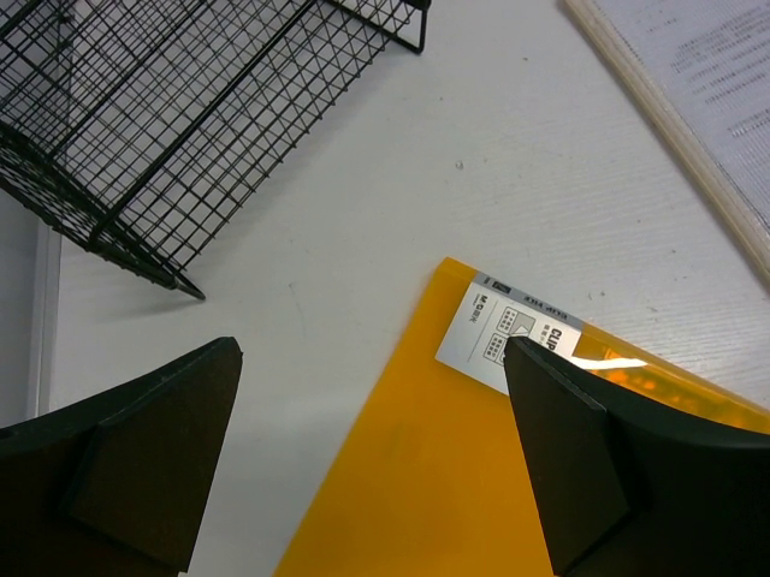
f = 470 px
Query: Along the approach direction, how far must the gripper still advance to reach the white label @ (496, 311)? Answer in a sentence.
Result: Only counting the approach direction, the white label @ (496, 311) is forward of the fingertip plane by 0.087 meters.
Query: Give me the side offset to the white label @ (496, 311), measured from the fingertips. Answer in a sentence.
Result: Seen from the wrist camera, the white label @ (496, 311) is offset from the fingertips by 0.070 meters right.
